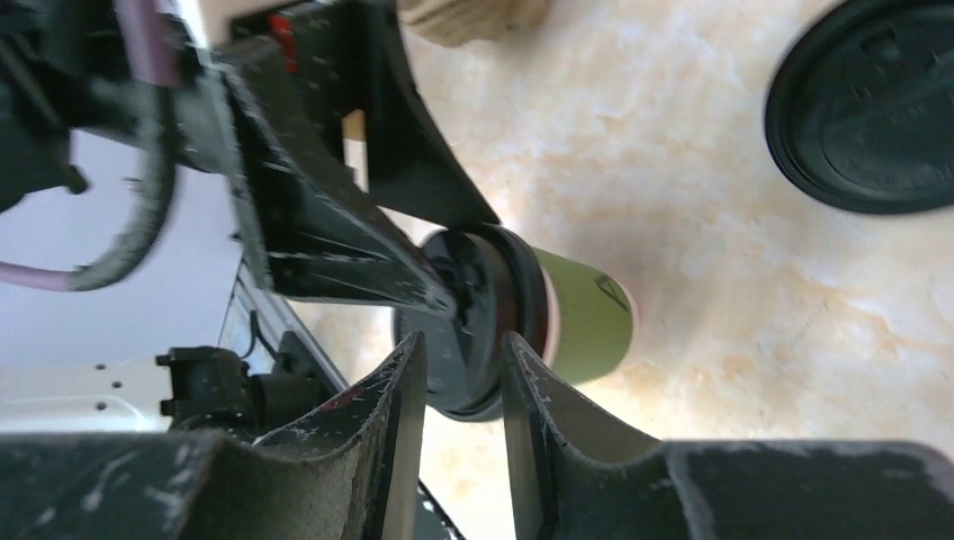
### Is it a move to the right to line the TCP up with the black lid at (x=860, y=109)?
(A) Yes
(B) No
A

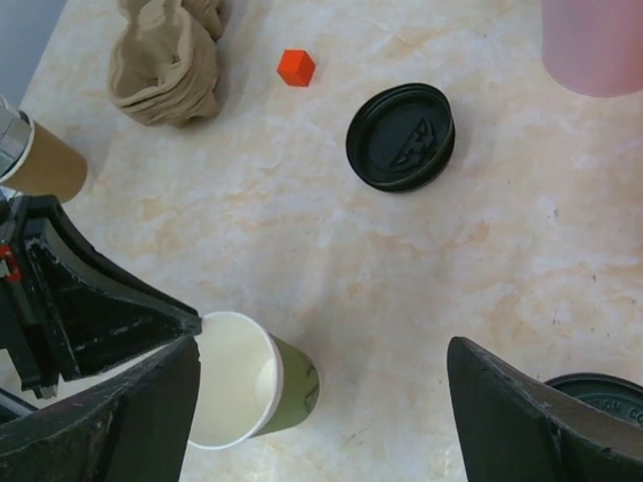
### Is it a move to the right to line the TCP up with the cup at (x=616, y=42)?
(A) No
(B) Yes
B

